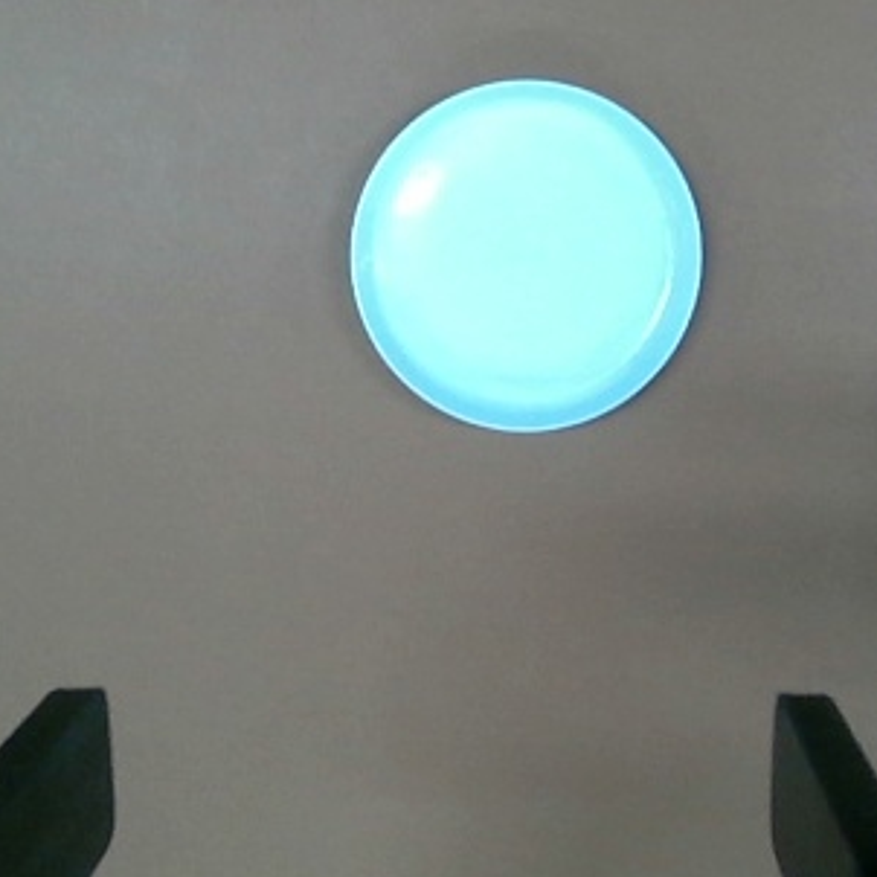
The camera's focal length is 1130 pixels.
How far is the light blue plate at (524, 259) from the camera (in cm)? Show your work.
Actual span ≈ 18.6 cm
Edge pixels: (527, 82), (527, 431)
Apparent span = 431 - 82 = 349 px
Depth = focal length × actual span / apparent span = 1130 × 18.6 / 349 = 60.2 cm
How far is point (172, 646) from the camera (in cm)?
63.2
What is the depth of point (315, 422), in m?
0.622
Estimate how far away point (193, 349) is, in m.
0.620
